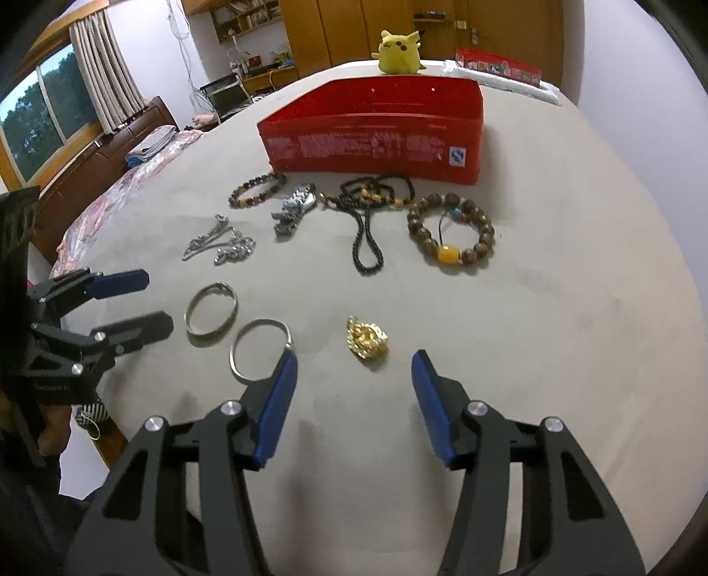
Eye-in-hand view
**Question:** Jaw opening for the gold charm? Use cm. Answer in JSON.
**Answer:** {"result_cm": 2.4}

**Question:** Which one's nearer, the gold charm or the red box located at (419, 126)? Answer in JSON.
**Answer:** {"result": "gold charm"}

**Question:** Taking depth into account, what's the distance between the yellow bead located at (448, 254) and the gold charm located at (365, 339)? Use cm. Answer in JSON.
**Answer:** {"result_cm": 8.2}

